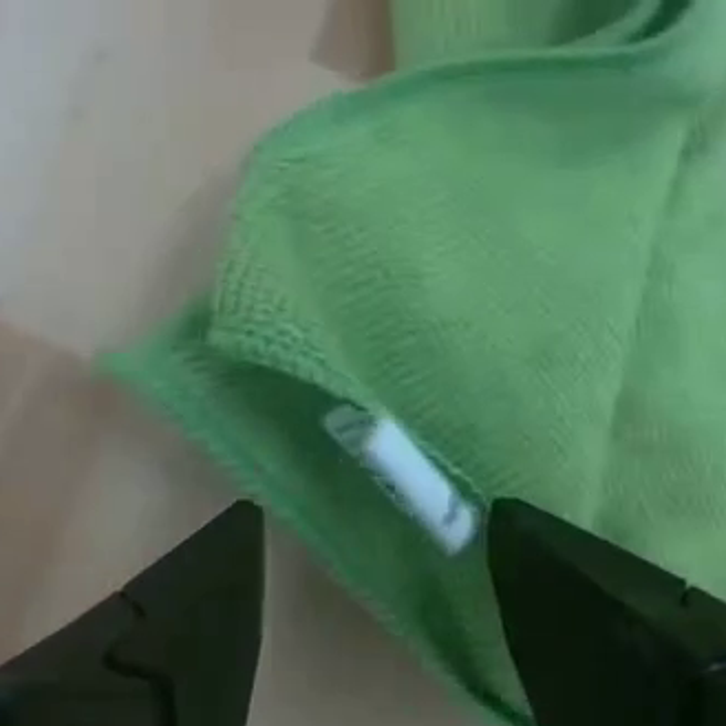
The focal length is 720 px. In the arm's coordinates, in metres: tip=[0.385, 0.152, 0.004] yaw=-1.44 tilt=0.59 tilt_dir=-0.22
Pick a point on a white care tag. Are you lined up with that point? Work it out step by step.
White care tag: pixel (374, 438)
Spot straight below the gripper: (361, 523)
Gap right in the picture ≈ -0.002 m
Gap up in the picture ≈ 0.012 m
Picture right, in the arm's axes = (cos(yaw), sin(yaw)) = (cos(-1.44), sin(-1.44)) = (0.130, -0.991)
Picture up, in the arm's axes = (-sin(yaw), cos(yaw)) = (0.991, 0.130)
Move = gap right * picture right + gap up * picture up = -0.002 * (0.130, -0.991) + 0.012 * (0.991, 0.130) = (0.012, 0.004) m
Target = tip + move = (0.385, 0.152) + (0.012, 0.004) = (0.397, 0.156) m
Length of the move = sqrt(0.012^2 + 0.004^2) = 0.013 m
Lined up (within 0.02 m)? 0.013 < 0.02, so yes
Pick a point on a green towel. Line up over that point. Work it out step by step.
Green towel: pixel (623, 246)
Spot straight below the gripper: (361, 523)
Gap right in the picture ≈ 0.051 m
Gap up in the picture ≈ 0.052 m
Picture right, in the arm's axes = (cos(yaw), sin(yaw)) = (cos(-1.44), sin(-1.44)) = (0.130, -0.991)
Picture up, in the arm's axes = (-sin(yaw), cos(yaw)) = (0.991, 0.130)
Move = gap right * picture right + gap up * picture up = 0.051 * (0.130, -0.991) + 0.052 * (0.991, 0.130) = (0.058, -0.044) m
Target = tip + move = (0.385, 0.152) + (0.058, -0.044) = (0.443, 0.108) m
Length of the move = sqrt(0.058^2 + (-0.044)^2) = 0.073 m
Lined up before moving (within 0.02 m)? 0.073 >= 0.02, so no
